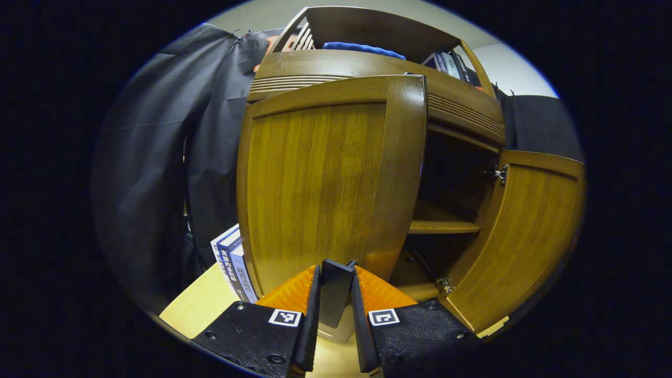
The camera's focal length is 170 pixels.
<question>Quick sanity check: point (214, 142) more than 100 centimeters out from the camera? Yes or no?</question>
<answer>No</answer>
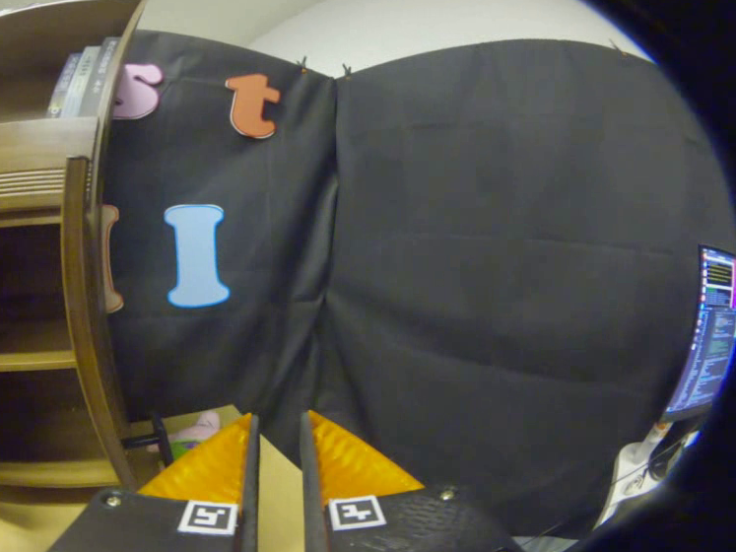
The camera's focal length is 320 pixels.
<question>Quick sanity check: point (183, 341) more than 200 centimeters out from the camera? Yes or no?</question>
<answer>No</answer>
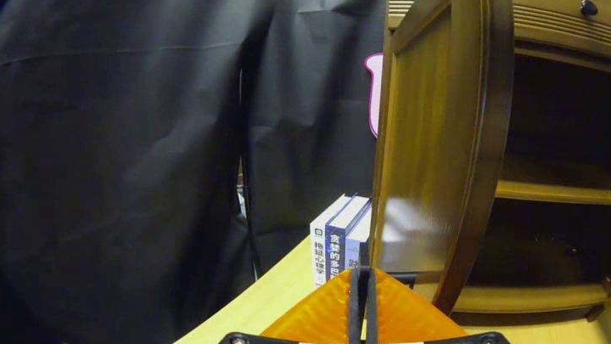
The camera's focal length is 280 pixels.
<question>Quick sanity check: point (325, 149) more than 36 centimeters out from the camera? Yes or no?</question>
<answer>Yes</answer>
